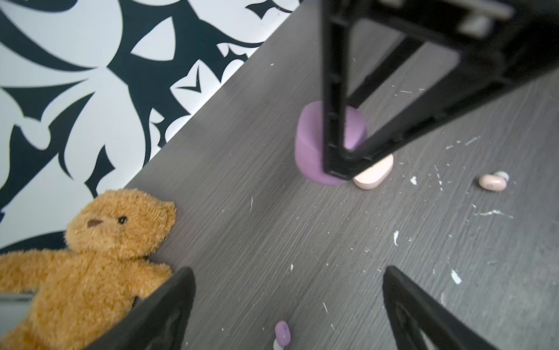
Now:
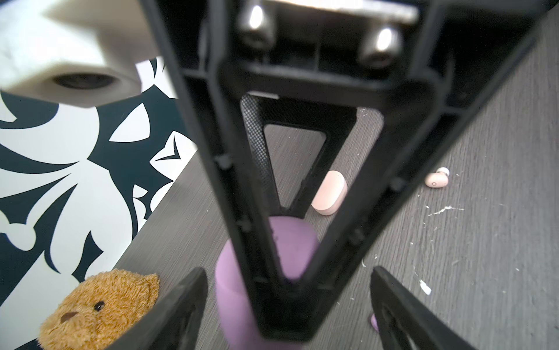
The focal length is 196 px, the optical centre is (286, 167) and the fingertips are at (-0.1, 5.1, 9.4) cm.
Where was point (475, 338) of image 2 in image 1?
[495, 329]
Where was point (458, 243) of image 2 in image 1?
[499, 246]
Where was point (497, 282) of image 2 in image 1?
[531, 288]
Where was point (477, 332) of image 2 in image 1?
[499, 325]
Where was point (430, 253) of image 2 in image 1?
[467, 249]
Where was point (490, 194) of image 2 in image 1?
[545, 209]
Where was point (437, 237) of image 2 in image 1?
[479, 236]
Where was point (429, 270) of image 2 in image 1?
[463, 264]
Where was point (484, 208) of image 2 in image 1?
[535, 221]
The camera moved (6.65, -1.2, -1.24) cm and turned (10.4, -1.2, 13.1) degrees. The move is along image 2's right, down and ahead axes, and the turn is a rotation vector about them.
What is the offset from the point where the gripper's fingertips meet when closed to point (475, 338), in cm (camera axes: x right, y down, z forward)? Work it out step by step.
Same point in image 1: (495, 329)
Lens distortion: small
With the camera's turn undone = (495, 329) rotated by (-10.4, 1.2, -13.1) degrees = (583, 338)
Shift in x = 583 - 475 = 108 px
Pixels from centre = 583 - 286 = 297 px
Depth = (focal length × move right - pixels from centre × move ahead) / shift = (196 × 6.65 - 297 × (-1.24)) / 108 = (1303.4 - (-368.28)) / 108 = 1671.68 / 108 = 15.5 cm
Right of the camera ≈ 14.9 cm
Down from the camera ≈ 12.7 cm
Offset = (right, down, depth) - fingertips = (14.9, 12.7, 15.5) - (-0.1, 5.1, 9.4) = (15.0, 7.6, 6.1) cm
Is that point where the fingertips would close? no
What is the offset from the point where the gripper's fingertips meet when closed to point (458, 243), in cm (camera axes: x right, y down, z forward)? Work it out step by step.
Same point in image 1: (499, 246)
Lens distortion: small
With the camera's turn undone = (499, 246) rotated by (-10.4, 1.2, -13.1) degrees = (542, 235)
Shift in x = 542 - 458 = 84 px
Pixels from centre = 542 - 286 = 256 px
Depth = (focal length × move right - pixels from centre × move ahead) / shift = (196 × 6.65 - 256 × (-1.24)) / 84 = (1303.4 - (-317.44)) / 84 = 1620.84 / 84 = 19.3 cm
Right of the camera ≈ 16.9 cm
Down from the camera ≈ 7.0 cm
Offset = (right, down, depth) - fingertips = (16.9, 7.0, 19.3) - (-0.1, 5.1, 9.4) = (17.0, 1.9, 9.9) cm
Is that point where the fingertips would close? no
